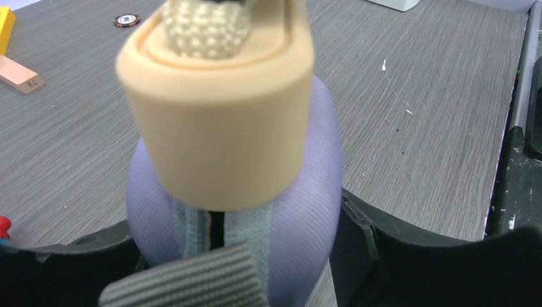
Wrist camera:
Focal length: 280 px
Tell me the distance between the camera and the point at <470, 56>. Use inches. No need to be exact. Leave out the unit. 15
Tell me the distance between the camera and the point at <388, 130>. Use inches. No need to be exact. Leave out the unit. 12
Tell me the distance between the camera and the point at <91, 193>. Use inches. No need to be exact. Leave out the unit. 10
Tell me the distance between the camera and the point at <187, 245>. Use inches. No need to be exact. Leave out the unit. 3
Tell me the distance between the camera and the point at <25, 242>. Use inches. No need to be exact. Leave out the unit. 9
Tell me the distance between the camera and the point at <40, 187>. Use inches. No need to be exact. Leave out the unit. 10
